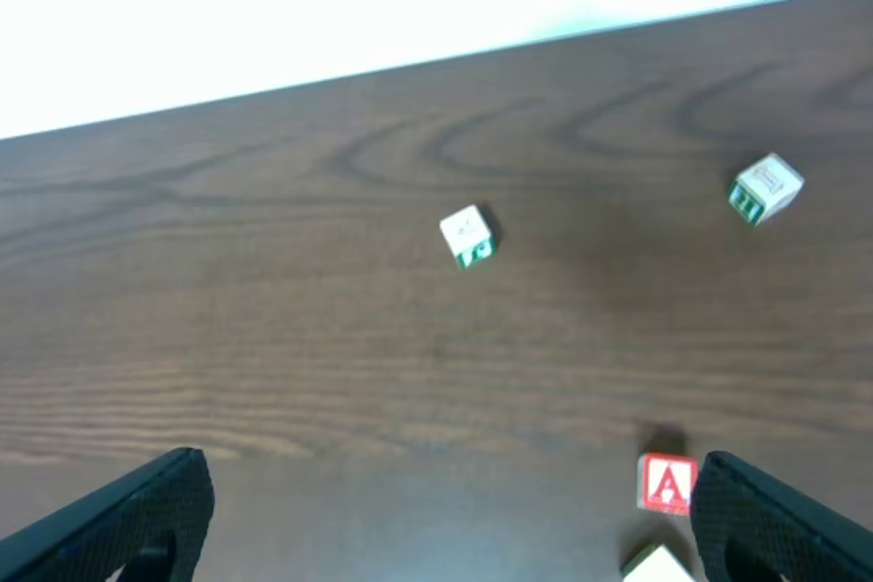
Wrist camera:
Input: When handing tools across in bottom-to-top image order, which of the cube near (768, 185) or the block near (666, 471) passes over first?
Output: the block
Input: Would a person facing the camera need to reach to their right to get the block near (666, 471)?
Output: no
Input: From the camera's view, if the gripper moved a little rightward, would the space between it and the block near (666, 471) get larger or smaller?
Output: smaller
